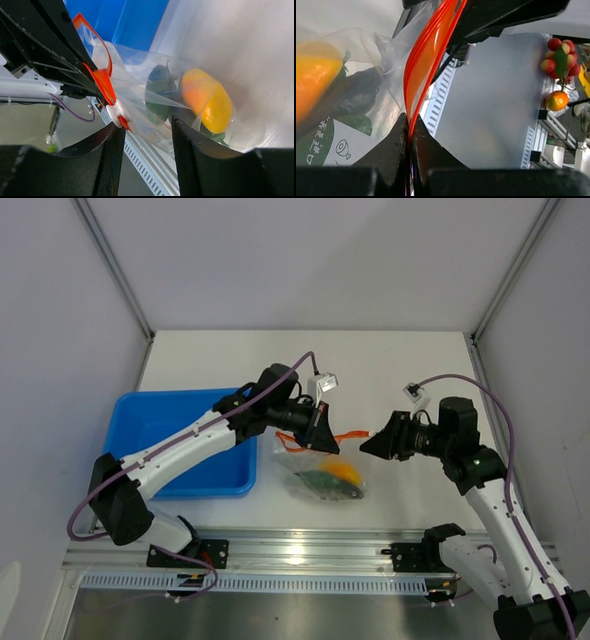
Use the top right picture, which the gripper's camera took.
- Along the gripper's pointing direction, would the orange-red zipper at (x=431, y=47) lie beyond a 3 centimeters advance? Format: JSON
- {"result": false}
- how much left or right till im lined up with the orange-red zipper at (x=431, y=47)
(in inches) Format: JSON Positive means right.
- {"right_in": 0.4}
